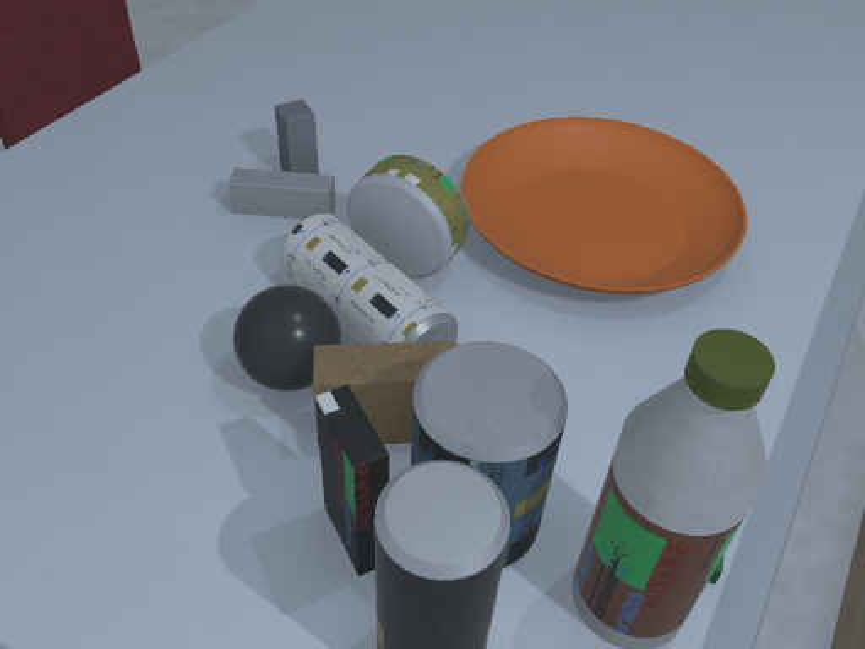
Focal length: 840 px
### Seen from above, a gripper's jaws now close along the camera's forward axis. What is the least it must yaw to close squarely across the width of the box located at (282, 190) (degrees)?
5

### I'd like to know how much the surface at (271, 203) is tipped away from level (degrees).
90

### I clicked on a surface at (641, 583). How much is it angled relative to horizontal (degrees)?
90

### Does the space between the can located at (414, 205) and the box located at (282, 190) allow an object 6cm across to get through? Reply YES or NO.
NO

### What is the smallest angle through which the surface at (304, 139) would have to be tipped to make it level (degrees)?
90

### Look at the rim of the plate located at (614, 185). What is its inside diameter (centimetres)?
21

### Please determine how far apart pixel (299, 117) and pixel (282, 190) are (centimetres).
6

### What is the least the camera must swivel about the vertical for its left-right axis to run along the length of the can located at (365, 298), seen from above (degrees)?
50

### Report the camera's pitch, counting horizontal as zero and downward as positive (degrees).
46

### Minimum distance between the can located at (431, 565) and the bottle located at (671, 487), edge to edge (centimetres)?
5

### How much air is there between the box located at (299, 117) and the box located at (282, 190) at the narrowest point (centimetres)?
2

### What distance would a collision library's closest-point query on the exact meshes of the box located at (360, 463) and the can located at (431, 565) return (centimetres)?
3

